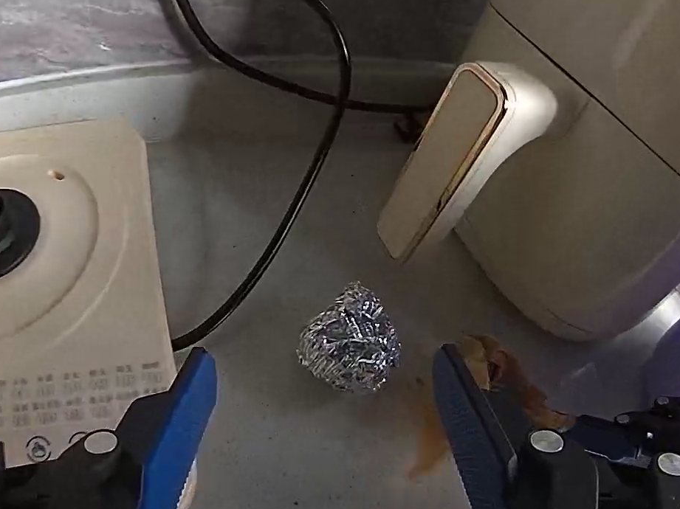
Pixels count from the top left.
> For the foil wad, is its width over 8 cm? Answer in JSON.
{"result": false}
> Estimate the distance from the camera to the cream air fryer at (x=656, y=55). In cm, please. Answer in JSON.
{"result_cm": 13.9}
